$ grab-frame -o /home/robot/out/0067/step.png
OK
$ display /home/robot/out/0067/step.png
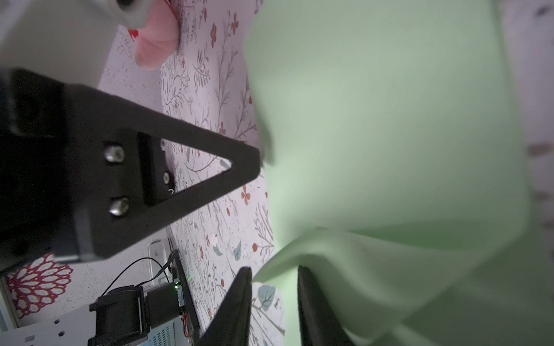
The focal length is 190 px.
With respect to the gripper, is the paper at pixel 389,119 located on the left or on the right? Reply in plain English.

Horizontally, the paper at pixel 389,119 is offset from the gripper to the right.

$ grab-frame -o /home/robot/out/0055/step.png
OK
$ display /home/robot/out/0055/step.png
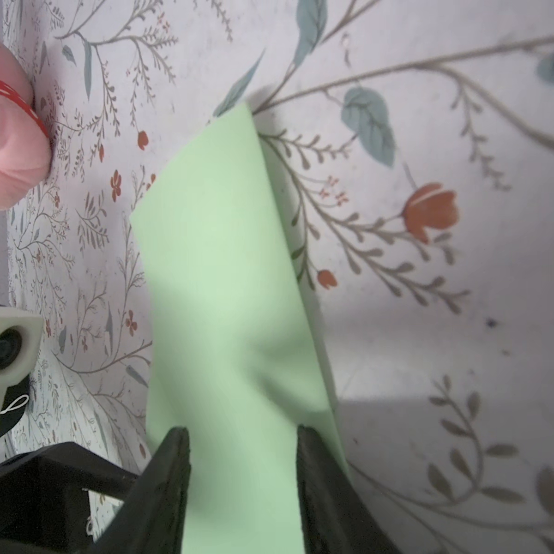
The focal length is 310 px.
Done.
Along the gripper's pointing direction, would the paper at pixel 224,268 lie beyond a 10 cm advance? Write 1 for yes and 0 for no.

0

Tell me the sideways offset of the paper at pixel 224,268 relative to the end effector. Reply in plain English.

The left-right offset of the paper at pixel 224,268 with respect to the end effector is 0.6 cm to the left.

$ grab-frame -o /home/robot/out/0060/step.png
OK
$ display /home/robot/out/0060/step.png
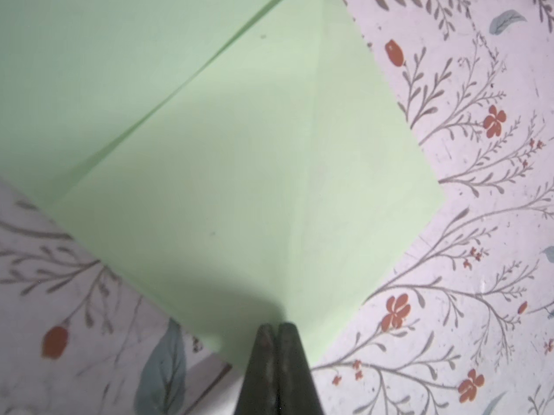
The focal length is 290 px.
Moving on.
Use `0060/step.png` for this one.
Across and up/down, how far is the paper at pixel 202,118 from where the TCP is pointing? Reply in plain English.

Centering the claw on the paper at pixel 202,118 means moving it 2.0 cm to the left and 6.4 cm up.

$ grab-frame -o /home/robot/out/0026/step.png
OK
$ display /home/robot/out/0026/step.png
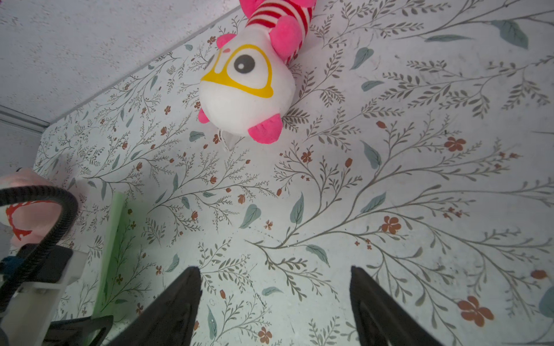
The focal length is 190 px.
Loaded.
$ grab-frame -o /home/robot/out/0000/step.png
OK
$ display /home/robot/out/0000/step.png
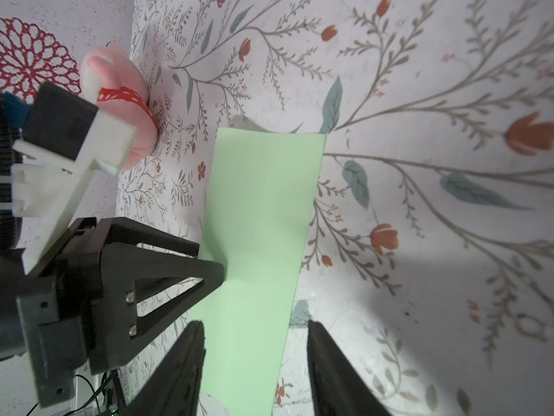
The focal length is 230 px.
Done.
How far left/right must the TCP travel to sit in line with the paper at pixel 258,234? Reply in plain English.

The side offset from the fingertips to the paper at pixel 258,234 works out to 0.4 cm to the right.

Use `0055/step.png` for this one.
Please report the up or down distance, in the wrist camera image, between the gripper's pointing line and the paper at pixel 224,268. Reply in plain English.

Measured in the wrist cam image, the paper at pixel 224,268's vertical distance from the end effector's aim line is 3.4 cm up.

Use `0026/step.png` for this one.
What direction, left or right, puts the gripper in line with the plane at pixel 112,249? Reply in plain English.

Relative to the end effector, the plane at pixel 112,249 falls on the left.

